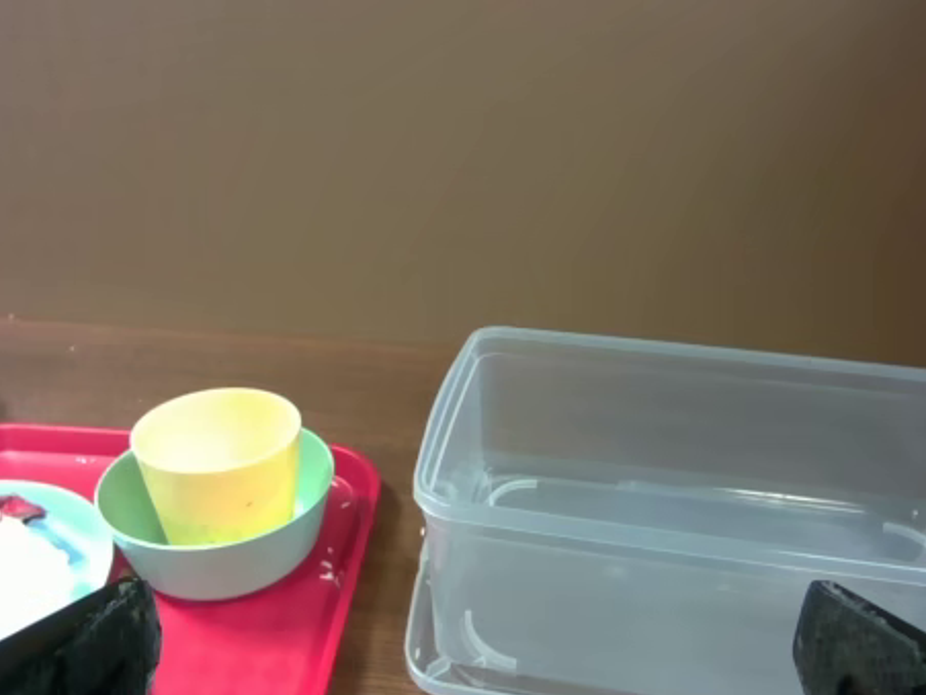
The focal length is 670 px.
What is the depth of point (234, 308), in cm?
62.5
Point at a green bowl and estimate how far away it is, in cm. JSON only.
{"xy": [218, 570], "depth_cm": 30.8}
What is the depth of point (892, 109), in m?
0.502
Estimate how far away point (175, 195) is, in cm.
58.0
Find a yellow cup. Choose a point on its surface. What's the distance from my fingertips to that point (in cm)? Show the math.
Where the fingertips would meet: pixel (476, 611), depth ≈ 9.5 cm
Yellow cup: pixel (218, 439), depth ≈ 32.9 cm
Ahead = object depth - fingertip depth = 32.9 - 9.5 = 23.4 cm
Right of the fingertips ≈ -12.8 cm
Down from the fingertips ≈ 0.1 cm
Distance = sqrt(ahead^2 + right^2 + down^2) = sqrt(23.4^2 + (-12.8)^2 + 0.1^2) = 26.7 cm
